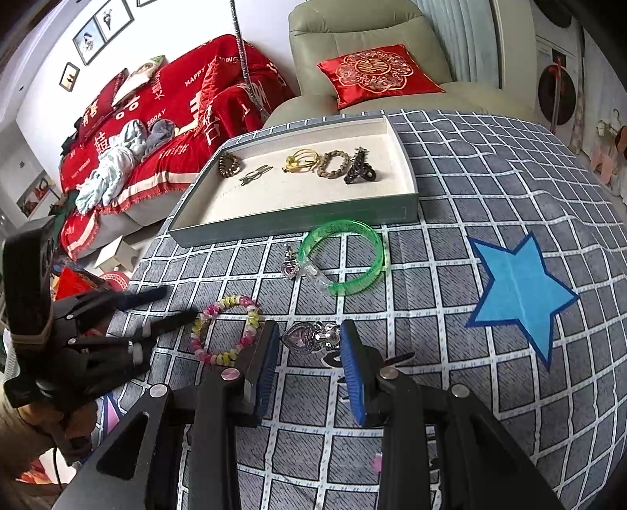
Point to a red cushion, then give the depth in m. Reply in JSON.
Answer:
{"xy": [378, 73], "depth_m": 0.707}

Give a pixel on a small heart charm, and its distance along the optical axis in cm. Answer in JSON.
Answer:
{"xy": [290, 263], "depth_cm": 22.4}

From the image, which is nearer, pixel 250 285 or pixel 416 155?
pixel 250 285

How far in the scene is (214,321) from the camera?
0.208 metres

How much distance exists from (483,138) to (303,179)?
301 mm

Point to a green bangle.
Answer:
[342,255]

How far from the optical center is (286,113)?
0.708 meters

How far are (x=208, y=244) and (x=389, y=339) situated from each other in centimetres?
23.2

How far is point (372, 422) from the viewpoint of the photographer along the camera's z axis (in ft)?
0.195

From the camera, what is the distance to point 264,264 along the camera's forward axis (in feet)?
0.772

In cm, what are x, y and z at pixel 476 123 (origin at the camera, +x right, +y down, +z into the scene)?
(29.9, -24.5, 32.5)

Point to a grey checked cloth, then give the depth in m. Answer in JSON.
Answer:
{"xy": [492, 186], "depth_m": 0.223}

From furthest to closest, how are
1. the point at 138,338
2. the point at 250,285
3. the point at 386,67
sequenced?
the point at 386,67, the point at 250,285, the point at 138,338

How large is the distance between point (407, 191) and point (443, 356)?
169mm

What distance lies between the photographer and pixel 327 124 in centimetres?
34.4

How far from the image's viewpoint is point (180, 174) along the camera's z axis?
963 mm

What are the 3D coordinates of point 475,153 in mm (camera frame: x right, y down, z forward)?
(226, -144, 264)

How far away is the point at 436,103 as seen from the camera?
0.595m

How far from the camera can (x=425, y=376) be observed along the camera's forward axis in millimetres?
136

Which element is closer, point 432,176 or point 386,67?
point 432,176

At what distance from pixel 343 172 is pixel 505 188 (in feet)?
0.680

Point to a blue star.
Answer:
[519, 290]

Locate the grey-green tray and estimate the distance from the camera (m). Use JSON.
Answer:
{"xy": [298, 224], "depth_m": 0.238}
